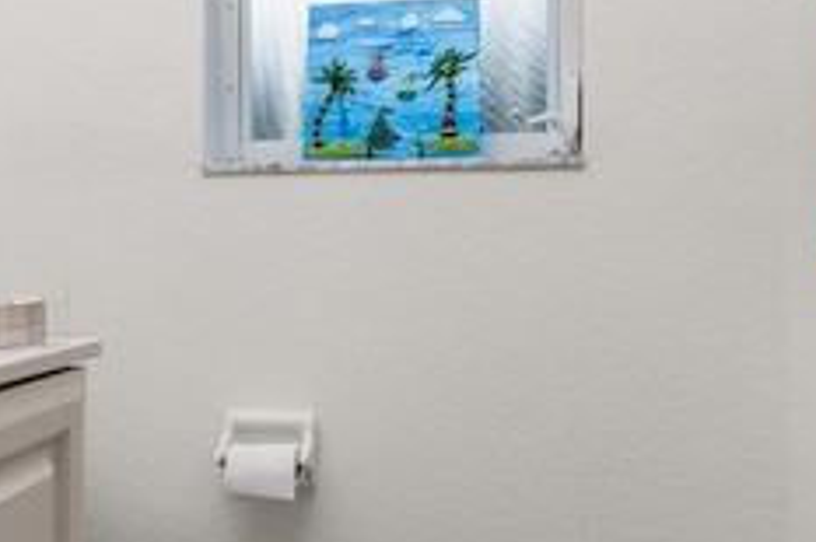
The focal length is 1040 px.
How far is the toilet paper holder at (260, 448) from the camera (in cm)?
170.3
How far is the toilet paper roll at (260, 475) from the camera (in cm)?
162.7
